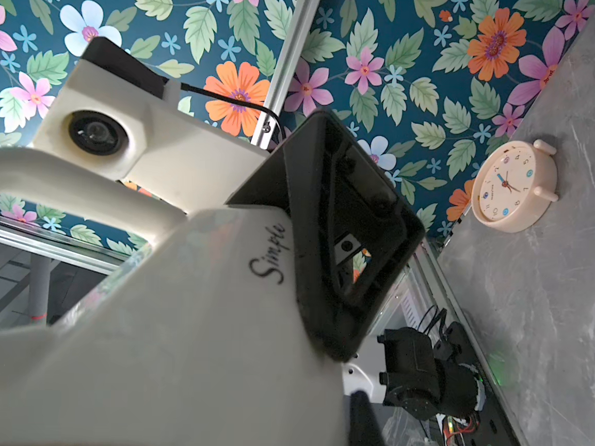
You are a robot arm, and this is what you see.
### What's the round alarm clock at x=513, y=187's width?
Approximately 12.8 centimetres

